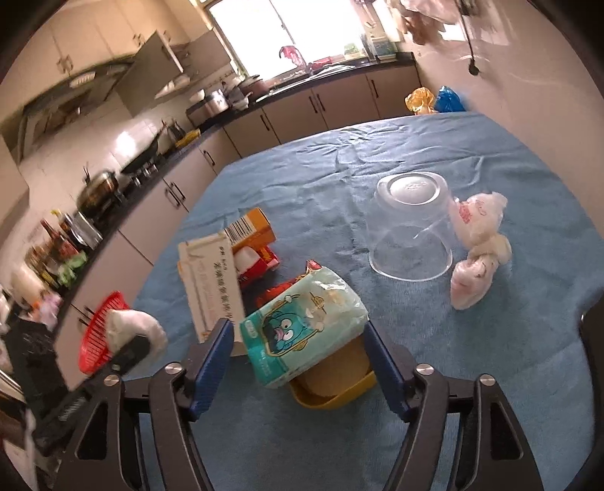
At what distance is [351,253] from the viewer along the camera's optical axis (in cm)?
22.2

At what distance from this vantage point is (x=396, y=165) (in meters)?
0.292

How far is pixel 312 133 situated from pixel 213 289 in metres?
1.546

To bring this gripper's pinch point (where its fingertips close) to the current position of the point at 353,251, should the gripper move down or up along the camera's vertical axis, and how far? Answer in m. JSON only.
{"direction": "up", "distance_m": 0.045}

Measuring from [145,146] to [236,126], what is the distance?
2.525ft

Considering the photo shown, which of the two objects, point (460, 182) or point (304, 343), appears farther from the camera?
point (460, 182)

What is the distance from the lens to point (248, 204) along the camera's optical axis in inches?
15.02

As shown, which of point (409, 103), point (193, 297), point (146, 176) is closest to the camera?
point (193, 297)

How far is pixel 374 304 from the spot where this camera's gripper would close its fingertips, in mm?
78

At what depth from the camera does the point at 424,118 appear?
0.376 meters

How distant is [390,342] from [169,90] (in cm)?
217.6

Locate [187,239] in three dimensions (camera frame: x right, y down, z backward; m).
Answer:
(-0.204, -0.039, -0.394)

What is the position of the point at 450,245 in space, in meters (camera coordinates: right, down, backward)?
(0.142, -0.014, -0.181)

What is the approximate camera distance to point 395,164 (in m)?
0.296

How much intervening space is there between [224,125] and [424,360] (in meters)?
1.849

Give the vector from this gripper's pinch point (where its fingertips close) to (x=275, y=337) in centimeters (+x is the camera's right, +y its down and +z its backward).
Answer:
(-1.5, 1.2, -1.2)

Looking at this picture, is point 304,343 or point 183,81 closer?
point 304,343

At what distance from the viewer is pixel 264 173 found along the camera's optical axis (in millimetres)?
450

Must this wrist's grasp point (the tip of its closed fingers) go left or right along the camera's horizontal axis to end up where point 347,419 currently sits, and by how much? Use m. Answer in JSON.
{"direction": "right", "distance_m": 0.033}

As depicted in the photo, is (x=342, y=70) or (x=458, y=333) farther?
(x=342, y=70)

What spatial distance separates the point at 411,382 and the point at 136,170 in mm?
1618

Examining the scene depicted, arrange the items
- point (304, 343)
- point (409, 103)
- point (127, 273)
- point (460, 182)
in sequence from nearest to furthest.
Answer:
point (304, 343) → point (460, 182) → point (409, 103) → point (127, 273)

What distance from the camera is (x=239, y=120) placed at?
143.9 centimetres

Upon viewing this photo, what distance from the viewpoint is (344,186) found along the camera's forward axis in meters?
0.304

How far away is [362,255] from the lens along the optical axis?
0.709ft

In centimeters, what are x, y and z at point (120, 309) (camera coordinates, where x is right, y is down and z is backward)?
(-34.1, 9.4, -34.4)
